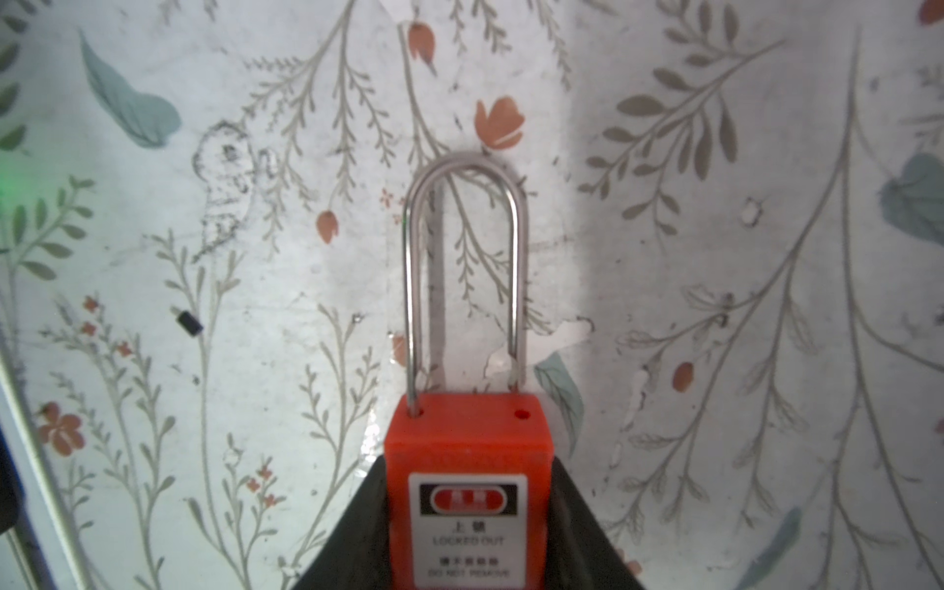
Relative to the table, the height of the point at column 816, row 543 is 0.0 inches.
